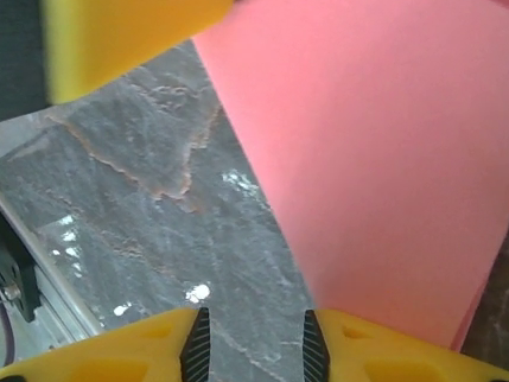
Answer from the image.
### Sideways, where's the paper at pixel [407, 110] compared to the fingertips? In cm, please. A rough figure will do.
Right: 2 cm.

